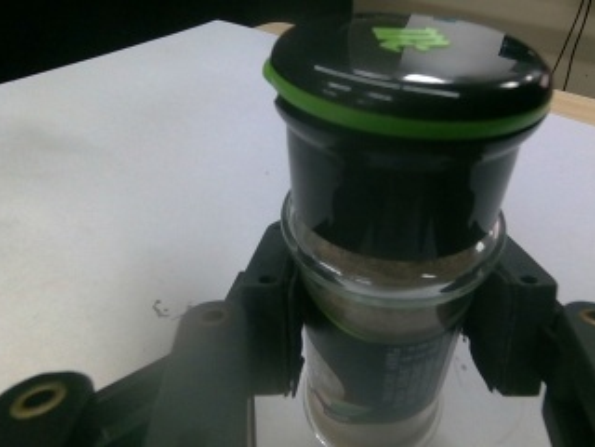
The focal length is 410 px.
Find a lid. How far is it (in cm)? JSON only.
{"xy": [413, 77], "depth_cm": 4.4}
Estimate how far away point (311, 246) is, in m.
0.062
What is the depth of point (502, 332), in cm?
7.0
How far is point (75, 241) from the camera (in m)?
0.222
